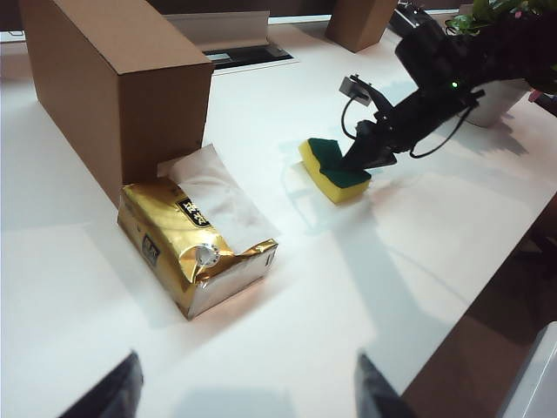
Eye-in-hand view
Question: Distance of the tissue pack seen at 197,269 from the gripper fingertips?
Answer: 26.0 centimetres

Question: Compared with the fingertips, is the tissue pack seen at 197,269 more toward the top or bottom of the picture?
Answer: top

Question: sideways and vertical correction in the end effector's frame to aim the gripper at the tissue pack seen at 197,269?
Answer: left 7.0 centimetres and down 13.4 centimetres

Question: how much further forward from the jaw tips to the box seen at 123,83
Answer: 26.2 centimetres

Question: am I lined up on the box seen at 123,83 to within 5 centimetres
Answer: no

